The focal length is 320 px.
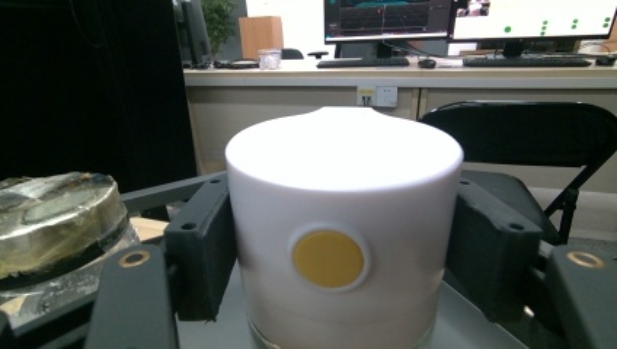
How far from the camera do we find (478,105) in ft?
2.475

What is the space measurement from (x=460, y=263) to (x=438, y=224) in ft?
0.072

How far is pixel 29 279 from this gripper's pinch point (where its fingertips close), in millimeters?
120

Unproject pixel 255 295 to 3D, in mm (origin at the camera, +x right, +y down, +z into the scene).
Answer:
(-14, 32, 82)

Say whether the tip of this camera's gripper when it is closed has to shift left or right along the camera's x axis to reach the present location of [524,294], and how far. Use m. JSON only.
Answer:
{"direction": "right", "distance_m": 0.041}

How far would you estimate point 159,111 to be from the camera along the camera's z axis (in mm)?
1340

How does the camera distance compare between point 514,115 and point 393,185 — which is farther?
point 514,115

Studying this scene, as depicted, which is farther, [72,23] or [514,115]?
[72,23]

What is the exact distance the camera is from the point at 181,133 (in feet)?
4.679

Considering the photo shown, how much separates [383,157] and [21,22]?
1.415 m

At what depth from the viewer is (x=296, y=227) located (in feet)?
0.217

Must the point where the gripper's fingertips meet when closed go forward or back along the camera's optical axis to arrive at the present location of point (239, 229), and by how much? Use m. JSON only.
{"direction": "back", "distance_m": 0.033}

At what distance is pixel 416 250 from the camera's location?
7.0 centimetres

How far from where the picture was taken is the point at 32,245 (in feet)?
0.387

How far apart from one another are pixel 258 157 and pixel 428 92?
4.709ft

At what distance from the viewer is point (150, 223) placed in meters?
0.543

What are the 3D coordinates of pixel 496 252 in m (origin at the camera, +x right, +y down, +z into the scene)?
(0.044, 0.018, 0.072)

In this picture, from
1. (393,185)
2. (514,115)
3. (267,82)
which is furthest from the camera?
(267,82)

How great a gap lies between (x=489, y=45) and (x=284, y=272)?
171.6 centimetres

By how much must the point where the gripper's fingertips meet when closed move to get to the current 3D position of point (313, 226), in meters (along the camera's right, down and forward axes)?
(-0.008, 0.004, -0.048)

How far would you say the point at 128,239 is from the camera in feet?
0.496

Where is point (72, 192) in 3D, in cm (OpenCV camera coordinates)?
(-10.8, 0.8, 14.3)

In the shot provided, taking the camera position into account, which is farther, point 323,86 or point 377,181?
point 323,86

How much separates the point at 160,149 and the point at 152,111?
16.7cm

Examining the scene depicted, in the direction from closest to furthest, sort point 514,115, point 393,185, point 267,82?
1. point 393,185
2. point 514,115
3. point 267,82

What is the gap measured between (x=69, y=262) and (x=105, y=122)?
1313mm

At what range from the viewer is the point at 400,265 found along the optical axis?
0.228 feet
